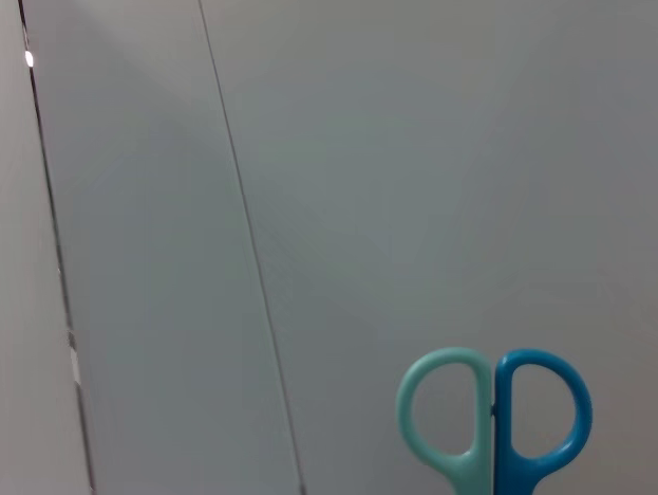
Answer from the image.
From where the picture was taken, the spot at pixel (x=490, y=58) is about 43.9 cm away.
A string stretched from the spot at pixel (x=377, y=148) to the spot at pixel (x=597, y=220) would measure 18.2 cm.
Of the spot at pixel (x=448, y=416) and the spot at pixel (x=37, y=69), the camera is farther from the spot at pixel (x=37, y=69).
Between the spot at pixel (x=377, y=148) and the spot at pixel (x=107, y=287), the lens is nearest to the spot at pixel (x=377, y=148).
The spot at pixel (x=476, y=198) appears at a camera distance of 45.0 cm.
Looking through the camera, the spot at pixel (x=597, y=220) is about 39.6 cm away.
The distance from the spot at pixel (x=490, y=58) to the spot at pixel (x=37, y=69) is 75.5 cm.
